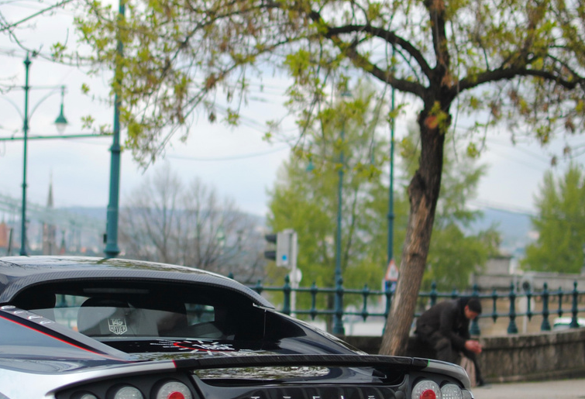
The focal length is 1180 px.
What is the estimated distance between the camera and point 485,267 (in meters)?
62.6

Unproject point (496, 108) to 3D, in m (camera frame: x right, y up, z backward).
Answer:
(2.67, 1.19, -15.76)

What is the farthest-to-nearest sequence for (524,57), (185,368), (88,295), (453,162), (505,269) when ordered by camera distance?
(505,269) → (453,162) → (524,57) → (88,295) → (185,368)

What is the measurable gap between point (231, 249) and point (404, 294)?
50.0m

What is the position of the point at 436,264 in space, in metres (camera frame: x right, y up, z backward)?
(7.14, -3.24, -59.03)

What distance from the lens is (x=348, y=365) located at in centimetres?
377

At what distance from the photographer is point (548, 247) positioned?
75484mm

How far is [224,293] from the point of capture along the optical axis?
15.2ft

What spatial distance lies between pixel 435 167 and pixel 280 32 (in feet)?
8.48

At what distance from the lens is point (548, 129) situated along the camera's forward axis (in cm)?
1572

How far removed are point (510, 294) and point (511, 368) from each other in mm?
1372

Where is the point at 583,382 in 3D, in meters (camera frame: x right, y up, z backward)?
(5.27, -3.32, -21.54)

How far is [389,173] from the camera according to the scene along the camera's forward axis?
185ft

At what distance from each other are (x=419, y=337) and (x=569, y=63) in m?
4.23

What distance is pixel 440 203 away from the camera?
5949 cm

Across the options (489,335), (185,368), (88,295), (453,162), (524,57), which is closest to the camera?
(185,368)

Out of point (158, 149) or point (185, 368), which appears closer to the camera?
point (185, 368)

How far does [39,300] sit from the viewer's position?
13.5 ft

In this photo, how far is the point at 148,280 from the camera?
4.40 meters

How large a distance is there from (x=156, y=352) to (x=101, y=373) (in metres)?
0.75

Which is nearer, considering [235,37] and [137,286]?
[137,286]

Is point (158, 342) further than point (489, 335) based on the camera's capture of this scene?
No

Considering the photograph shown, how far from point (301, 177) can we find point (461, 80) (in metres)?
40.5
